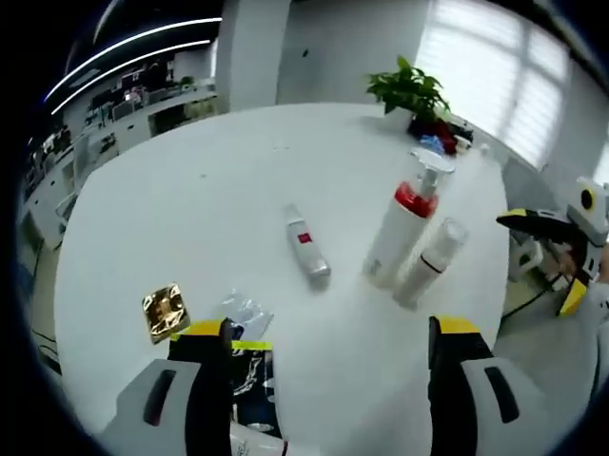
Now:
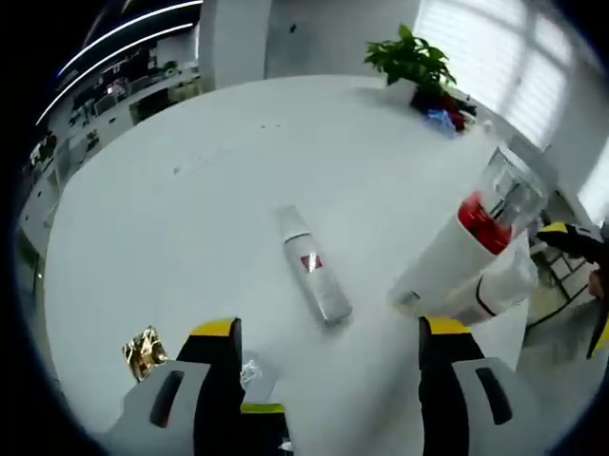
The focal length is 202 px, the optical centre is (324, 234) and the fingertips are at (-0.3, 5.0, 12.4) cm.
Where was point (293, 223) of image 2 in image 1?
[293, 214]
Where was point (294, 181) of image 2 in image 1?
[296, 190]
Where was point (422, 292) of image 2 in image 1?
[382, 260]
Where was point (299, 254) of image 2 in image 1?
[296, 233]
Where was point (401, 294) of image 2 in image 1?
[369, 264]
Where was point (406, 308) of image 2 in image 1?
[373, 276]
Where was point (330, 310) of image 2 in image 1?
[314, 268]
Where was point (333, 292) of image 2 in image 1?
[317, 257]
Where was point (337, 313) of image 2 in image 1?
[318, 271]
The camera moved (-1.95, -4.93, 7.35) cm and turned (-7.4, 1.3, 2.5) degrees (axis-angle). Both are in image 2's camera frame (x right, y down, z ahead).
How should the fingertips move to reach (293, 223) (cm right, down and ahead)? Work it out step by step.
Match in image 1: (293, 214)
Lens distortion: small
Corrected for the turn = (293, 214) rotated by (7.4, -1.3, -2.5) degrees = (286, 189)
Disparity in y = 189 − 223 = -34 px
Pixels from centre = 189 − 234 = -45 px
Depth = (focal length × move down − pixels from centre × move ahead) ÷ disparity = (202 × (-4.93) − (-45) × 7.35) ÷ (-34) = (-995.86 − (-330.75)) ÷ (-34) = -665.11 ÷ (-34) = 19.6 cm
Right of the camera = (x − centre x) × depth ÷ focal length = (293 − 324) × 19.6 ÷ 202 = -3.0 cm
Down from the camera = (y − centre y) × depth ÷ focal length = (223 − 234) × 19.6 ÷ 202 = -1.1 cm
From the fingertips = (right, down, depth) − fingertips = (-3.0, -1.1, 19.6) − (-0.3, 5.0, 12.4) = (-2.7, -6.1, 7.2) cm
Between the fingers? no
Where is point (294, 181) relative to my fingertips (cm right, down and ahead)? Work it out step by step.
Match in image 1: (296, 190)
Lens distortion: small
Corrected for the turn = (296, 190) rotated by (7.4, -1.3, -2.5) degrees = (288, 163)
Disparity in y = 163 − 181 = -18 px
Pixels from centre = 163 − 234 = -71 px
Depth = (focal length × move down − pixels from centre × move ahead) ÷ disparity = (202 × (-4.93) − (-71) × 7.35) ÷ (-18) = (-995.86 − (-521.85)) ÷ (-18) = -474.01 ÷ (-18) = 26.3 cm
Right of the camera = (x − centre x) × depth ÷ focal length = (294 − 324) × 26.3 ÷ 202 = -3.9 cm
Down from the camera = (y − centre y) × depth ÷ focal length = (181 − 234) × 26.3 ÷ 202 = -6.9 cm
From the fingertips = (right, down, depth) − fingertips = (-3.9, -6.9, 26.3) − (-0.3, 5.0, 12.4) = (-3.6, -11.9, 13.9) cm
Between the fingers? no
